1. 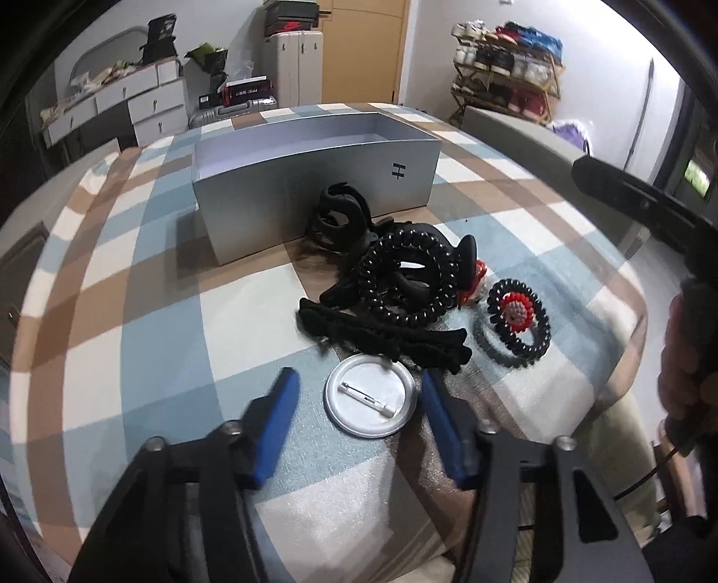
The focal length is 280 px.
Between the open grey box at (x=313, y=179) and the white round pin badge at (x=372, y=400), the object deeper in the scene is the open grey box.
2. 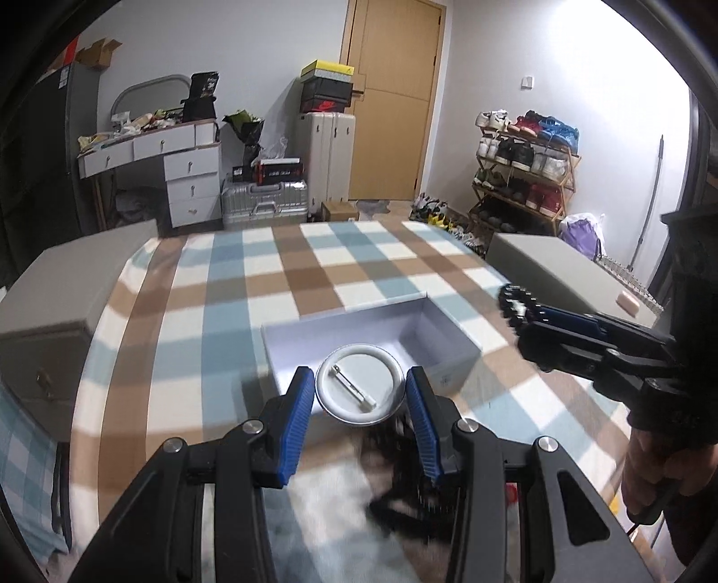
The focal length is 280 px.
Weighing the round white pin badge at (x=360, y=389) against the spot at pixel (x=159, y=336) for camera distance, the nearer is the round white pin badge at (x=360, y=389).
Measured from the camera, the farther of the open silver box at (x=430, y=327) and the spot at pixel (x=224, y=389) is the open silver box at (x=430, y=327).
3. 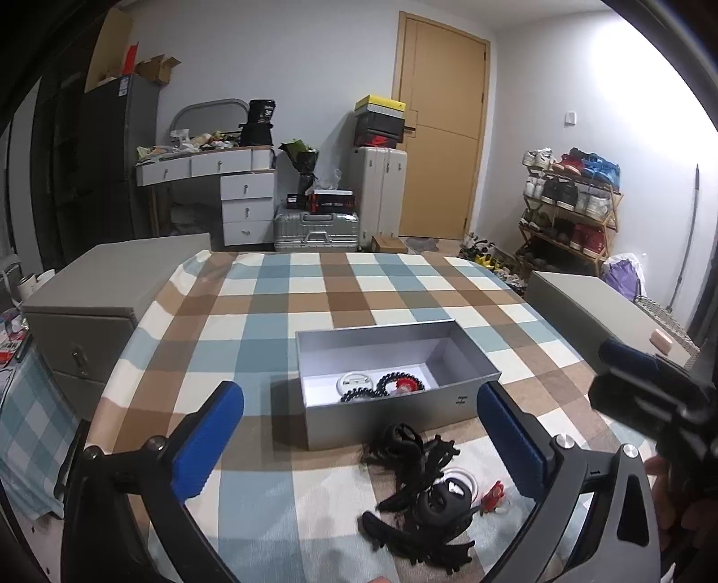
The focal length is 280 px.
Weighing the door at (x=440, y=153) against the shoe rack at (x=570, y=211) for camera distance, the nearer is the shoe rack.
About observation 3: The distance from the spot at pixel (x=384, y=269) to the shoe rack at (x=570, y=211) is 1.329 m.
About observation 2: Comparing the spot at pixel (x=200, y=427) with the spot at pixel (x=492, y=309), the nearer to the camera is the spot at pixel (x=200, y=427).
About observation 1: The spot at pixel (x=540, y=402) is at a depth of 0.123 m.
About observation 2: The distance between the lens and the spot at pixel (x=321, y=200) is 1.647 m.
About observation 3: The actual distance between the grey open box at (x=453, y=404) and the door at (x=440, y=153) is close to 2.373 m.
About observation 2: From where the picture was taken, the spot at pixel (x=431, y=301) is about 0.297 m away.
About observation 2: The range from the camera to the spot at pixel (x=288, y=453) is 0.072 m.
